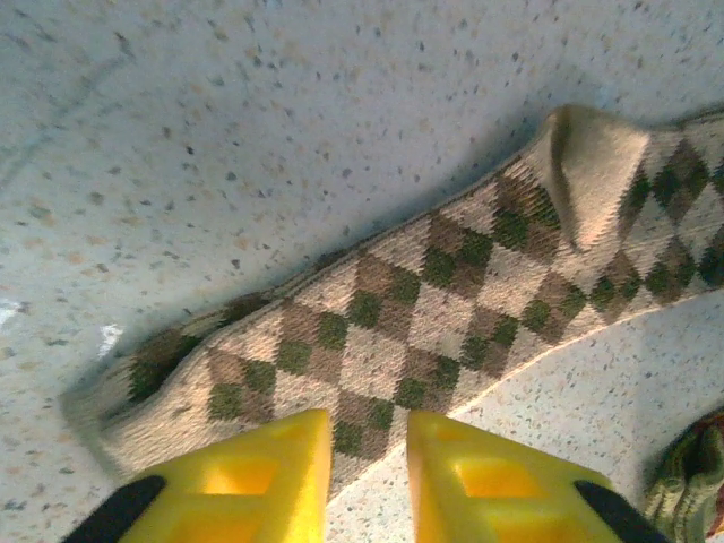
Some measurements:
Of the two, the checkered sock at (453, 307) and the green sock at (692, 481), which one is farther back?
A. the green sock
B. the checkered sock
A
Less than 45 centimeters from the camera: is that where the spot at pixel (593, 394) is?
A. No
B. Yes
B
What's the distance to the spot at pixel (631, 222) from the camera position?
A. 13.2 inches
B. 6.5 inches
B
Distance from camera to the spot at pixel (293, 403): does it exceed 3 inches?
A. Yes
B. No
A
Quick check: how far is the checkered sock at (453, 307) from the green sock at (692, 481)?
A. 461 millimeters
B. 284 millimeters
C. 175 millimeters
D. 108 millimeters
C
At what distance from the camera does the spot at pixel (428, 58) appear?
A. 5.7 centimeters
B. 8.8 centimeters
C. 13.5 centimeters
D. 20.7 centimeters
C
